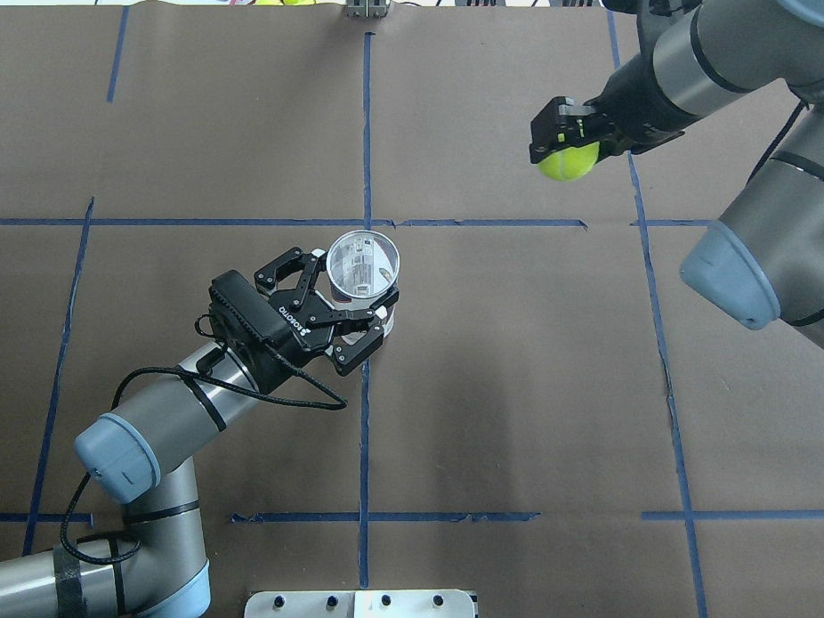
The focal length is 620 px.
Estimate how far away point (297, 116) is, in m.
0.958
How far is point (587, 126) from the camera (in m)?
0.559
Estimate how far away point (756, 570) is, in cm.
74.0
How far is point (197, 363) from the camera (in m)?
0.562
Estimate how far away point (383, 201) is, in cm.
90.8
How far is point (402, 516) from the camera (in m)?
0.758
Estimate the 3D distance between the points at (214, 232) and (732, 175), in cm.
77.1
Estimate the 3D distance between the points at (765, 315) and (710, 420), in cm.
41.4
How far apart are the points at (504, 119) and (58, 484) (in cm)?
80.0
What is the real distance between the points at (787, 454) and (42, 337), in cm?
97.9
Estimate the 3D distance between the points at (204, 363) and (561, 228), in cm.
56.1
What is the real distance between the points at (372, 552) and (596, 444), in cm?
31.1
